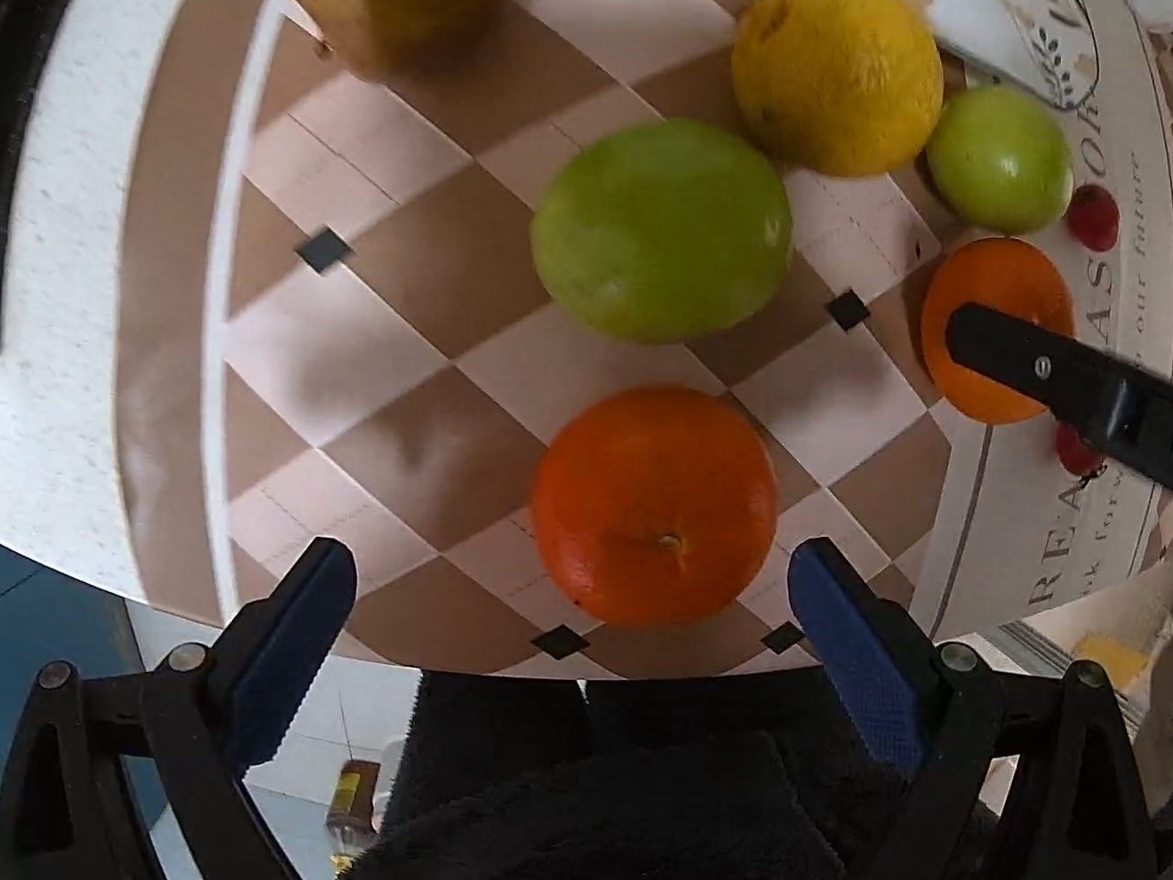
in the image, relative to the large yellow fruit at (x=839, y=87), is the orange at (x=656, y=492) left or right?
=> Left
From what you can see, is the orange at (x=656, y=492) narrow enough to fit between fingers opened to 3 inches?
=> Yes
If the robot picked up the orange at (x=656, y=492), which way would it have to carry it in the image to reach the large yellow fruit at (x=839, y=87), down or up?
=> Up
